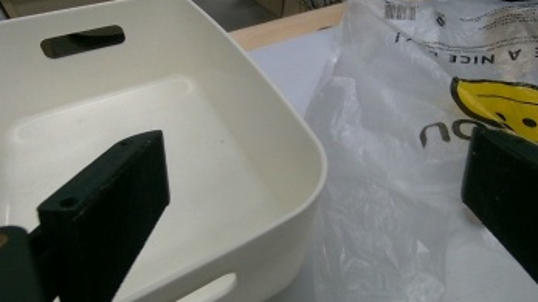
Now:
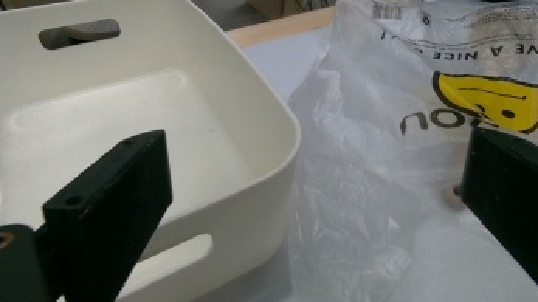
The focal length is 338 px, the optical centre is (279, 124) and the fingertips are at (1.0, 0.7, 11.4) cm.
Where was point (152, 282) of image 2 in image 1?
out of view
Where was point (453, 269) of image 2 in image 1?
[483, 295]
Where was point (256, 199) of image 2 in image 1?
[284, 235]
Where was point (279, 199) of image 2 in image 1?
[303, 229]
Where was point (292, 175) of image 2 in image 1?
[316, 204]
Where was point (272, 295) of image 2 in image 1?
out of view
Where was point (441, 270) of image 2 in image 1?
[468, 293]
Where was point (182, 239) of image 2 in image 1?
[207, 281]
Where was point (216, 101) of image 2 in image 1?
[226, 111]
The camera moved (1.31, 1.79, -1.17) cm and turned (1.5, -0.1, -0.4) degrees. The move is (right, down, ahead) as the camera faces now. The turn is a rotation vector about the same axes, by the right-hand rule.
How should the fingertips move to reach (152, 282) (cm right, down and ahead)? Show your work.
Same point in image 1: out of view, so can't triangulate
Estimated depth ≈ 16.1 cm
Right of the camera = (x − centre x) × depth ÷ focal length = (152 − 279) × 16.1 ÷ 338 = -6.0 cm
Down from the camera = (y − centre y) × depth ÷ focal length = (282 − 124) × 16.1 ÷ 338 = 7.5 cm
From the fingertips = (right, down, depth) − fingertips = (-6.0, 7.5, 16.1) − (1.0, 0.7, 11.4) = (-7.0, 6.8, 4.7) cm
Would closing now pinch that exact spot? no
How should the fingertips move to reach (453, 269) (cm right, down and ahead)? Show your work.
Same point in image 1: (483, 295)
Lens distortion: small
Without the rotation = (483, 295) rotated by (-1.5, 0.1, 0.4) degrees = (485, 308)
Disparity in y = 308 − 269 = 39 px
Pixels from centre = 308 − 124 = 184 px
Depth = (focal length × move down − pixels from centre × move ahead) ÷ disparity = (338 × 1.79 − 184 × (-1.17)) ÷ 39 = (605.02 − (-215.28)) ÷ 39 = 820.3 ÷ 39 = 21.0 cm
Right of the camera ≈ 10.9 cm
Down from the camera ≈ 9.2 cm
From the fingertips = (right, down, depth) − fingertips = (10.9, 9.2, 21.0) − (1.0, 0.7, 11.4) = (9.9, 8.5, 9.6) cm
Would closing now pinch that exact spot? no
